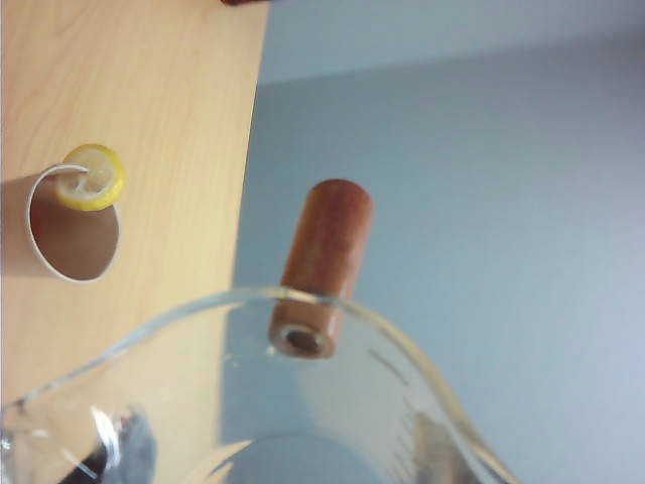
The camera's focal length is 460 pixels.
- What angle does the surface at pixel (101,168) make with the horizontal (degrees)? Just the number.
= 59
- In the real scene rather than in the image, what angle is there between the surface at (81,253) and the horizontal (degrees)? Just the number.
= 79
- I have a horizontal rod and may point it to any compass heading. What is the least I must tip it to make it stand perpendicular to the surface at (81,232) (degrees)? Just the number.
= 9
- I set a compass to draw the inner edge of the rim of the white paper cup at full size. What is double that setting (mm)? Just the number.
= 70
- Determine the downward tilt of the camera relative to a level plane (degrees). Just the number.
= 14
